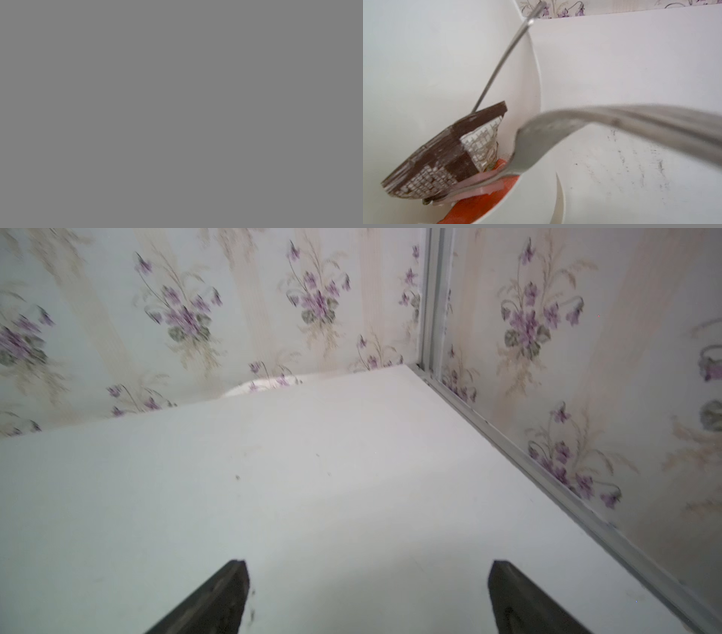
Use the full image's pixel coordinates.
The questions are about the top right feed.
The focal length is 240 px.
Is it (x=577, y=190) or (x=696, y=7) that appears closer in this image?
(x=577, y=190)

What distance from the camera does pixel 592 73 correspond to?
0.993 feet

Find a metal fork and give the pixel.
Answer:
[670, 129]

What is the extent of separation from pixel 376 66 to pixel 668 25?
0.349 m

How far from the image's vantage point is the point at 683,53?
301 millimetres

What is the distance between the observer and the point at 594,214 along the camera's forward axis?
17.8 centimetres

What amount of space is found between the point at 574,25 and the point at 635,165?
0.255m

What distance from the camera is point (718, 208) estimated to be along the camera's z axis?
0.559ft

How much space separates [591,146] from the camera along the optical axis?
223mm

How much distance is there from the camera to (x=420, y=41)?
143 mm

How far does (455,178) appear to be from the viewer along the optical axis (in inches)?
4.38

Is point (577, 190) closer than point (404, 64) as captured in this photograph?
No

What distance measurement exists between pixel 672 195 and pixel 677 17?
0.871ft

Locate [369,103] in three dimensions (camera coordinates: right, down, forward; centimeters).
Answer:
(-10.2, -0.4, 13.6)

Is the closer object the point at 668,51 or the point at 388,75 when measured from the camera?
the point at 388,75

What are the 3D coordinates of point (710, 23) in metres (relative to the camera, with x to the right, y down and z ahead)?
(0.214, -0.104, 0.333)

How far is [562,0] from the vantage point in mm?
405

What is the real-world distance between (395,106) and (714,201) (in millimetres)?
230
